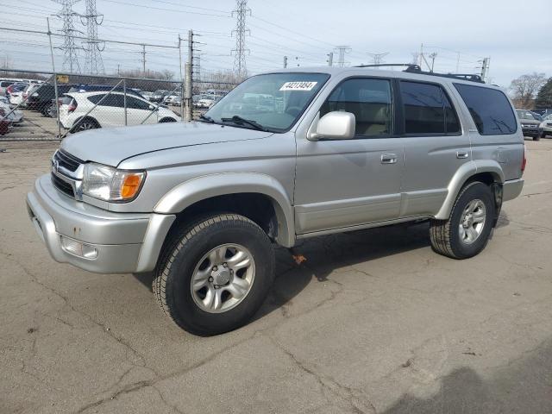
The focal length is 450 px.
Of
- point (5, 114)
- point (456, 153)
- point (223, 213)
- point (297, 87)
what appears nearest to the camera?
point (223, 213)

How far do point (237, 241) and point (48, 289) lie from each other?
1.81m

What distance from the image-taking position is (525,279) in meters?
4.63

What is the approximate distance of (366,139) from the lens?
3.90 meters

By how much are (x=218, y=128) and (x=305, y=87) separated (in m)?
0.82

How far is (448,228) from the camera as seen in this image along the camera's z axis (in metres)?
4.82

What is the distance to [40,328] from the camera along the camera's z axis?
10.6ft

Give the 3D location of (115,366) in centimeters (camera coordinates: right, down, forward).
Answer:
(-100, 100, 284)

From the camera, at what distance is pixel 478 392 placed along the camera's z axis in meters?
2.75

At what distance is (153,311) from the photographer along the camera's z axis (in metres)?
3.54

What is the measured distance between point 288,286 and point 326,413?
171cm

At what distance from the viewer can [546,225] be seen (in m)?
6.88

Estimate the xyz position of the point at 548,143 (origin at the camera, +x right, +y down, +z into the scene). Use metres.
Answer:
(13.64, -3.18, 22.80)

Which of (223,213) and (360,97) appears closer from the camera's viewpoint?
(223,213)

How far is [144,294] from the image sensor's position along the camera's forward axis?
3.80m

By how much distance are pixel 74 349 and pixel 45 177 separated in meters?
1.53

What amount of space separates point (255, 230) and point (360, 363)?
114cm

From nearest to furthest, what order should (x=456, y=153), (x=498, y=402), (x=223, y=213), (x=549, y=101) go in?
(x=498, y=402), (x=223, y=213), (x=456, y=153), (x=549, y=101)

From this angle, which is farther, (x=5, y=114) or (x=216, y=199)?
(x=5, y=114)

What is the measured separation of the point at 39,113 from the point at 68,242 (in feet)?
55.2

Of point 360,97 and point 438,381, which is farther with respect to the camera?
point 360,97

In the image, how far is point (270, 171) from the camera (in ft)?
10.8

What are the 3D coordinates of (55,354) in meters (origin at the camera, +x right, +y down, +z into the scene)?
(-1.41, 0.95, 2.92)
